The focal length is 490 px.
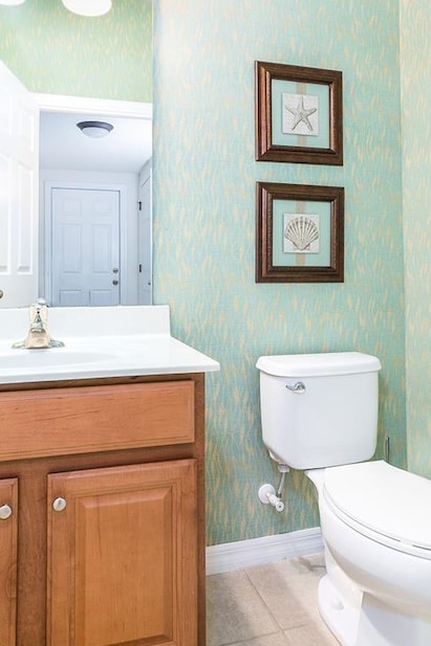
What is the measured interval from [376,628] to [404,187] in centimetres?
147

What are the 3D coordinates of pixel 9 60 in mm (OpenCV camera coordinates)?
(-640, -820, 1452)

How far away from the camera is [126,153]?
1.56 m

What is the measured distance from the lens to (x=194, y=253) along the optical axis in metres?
1.67

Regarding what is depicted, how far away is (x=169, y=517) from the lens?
1.15 meters

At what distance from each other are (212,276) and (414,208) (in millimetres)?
837

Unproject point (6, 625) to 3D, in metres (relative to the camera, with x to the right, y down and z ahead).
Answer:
(-0.43, 0.62, 1.06)

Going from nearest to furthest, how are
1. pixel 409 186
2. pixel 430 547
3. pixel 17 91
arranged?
pixel 430 547 → pixel 17 91 → pixel 409 186

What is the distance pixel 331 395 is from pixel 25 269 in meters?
1.06

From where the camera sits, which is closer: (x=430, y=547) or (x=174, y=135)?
(x=430, y=547)

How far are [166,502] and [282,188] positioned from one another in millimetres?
1126

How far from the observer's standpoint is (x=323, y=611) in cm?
154

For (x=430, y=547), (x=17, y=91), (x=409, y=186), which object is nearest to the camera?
(x=430, y=547)

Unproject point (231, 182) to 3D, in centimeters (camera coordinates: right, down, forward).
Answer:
(5, -50, 169)

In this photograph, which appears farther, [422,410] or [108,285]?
[422,410]

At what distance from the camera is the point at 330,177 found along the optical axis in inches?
70.8

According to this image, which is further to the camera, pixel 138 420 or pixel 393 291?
pixel 393 291

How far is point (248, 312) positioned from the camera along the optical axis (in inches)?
68.8

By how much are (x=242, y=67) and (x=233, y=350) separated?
39.6 inches

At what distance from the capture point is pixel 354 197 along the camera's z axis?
184cm

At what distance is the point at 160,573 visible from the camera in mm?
1148

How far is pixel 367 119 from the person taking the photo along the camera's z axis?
6.04 ft
